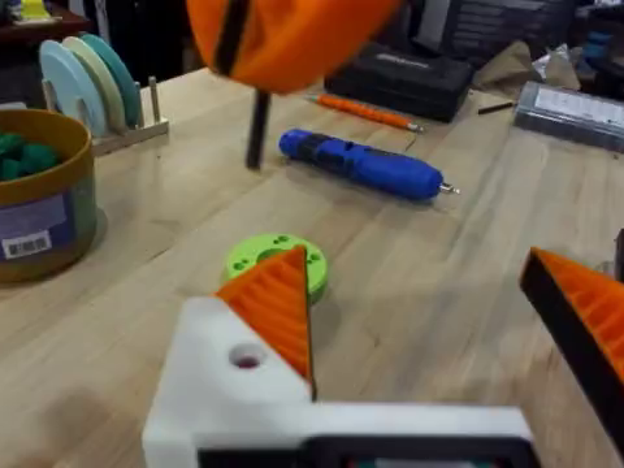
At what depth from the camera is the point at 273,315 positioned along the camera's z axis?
6.02 inches

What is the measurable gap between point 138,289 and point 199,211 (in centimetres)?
12.7

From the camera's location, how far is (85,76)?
52.2 centimetres

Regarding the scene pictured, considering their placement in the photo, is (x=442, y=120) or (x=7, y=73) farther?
(x=7, y=73)

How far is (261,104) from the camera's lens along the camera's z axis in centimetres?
13.2

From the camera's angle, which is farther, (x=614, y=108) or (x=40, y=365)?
(x=614, y=108)

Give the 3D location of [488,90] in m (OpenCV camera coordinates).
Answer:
(0.351, -0.286, 0.950)

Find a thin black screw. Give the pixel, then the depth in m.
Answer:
(258, 130), 0.135 m

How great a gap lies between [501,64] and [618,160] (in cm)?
33.5

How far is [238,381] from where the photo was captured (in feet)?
0.396

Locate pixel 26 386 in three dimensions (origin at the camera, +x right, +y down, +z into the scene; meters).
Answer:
(-0.189, 0.101, 0.311)

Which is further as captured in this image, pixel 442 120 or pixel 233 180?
pixel 442 120

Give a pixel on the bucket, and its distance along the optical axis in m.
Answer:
(1, 207), 0.334 m

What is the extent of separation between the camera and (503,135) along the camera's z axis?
2.482 ft

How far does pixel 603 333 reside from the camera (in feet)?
0.519

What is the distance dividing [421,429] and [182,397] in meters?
0.058

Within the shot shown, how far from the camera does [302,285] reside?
0.540 feet

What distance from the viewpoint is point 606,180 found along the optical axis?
0.667m

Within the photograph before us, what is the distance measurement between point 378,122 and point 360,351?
469mm
